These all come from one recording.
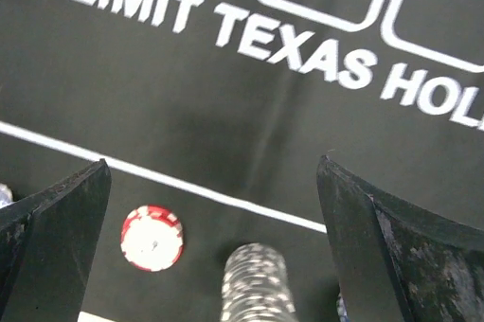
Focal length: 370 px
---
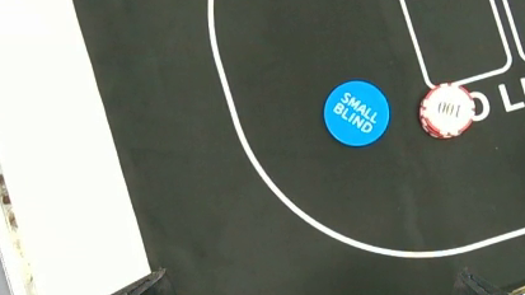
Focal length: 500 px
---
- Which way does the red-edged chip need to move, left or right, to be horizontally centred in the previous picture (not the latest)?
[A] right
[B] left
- A
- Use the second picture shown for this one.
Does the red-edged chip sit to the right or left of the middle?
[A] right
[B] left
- A
